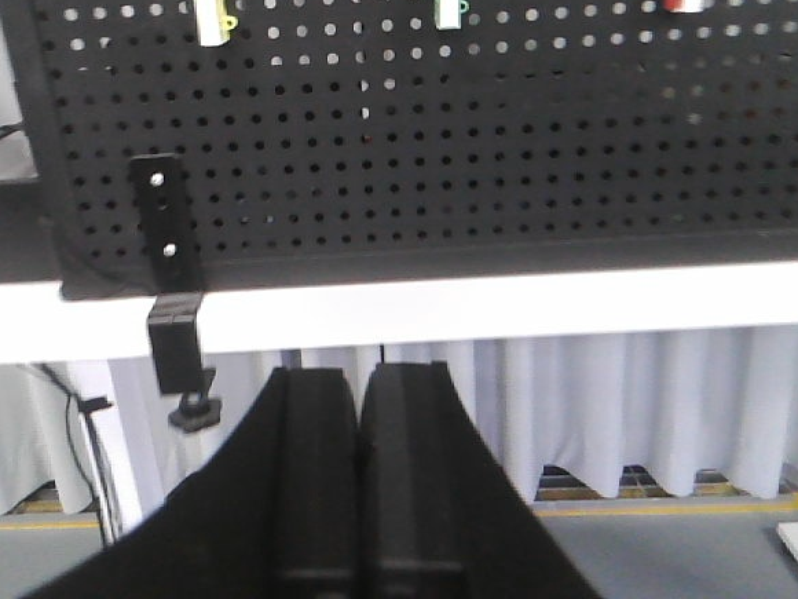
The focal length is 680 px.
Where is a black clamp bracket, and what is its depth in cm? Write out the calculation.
Pixel: (157, 175)
Edges: (154, 155), (193, 431)
Apparent span = √((193 - 154)² + (431 - 155)²) = 279 px
Physical span ≈ 18.1 cm
Depth = focal length · physical span / apparent span = 680 · 18.1 / 279 = 44.1 cm
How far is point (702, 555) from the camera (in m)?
1.25
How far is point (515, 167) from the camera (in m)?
0.41
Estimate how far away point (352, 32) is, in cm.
38.1
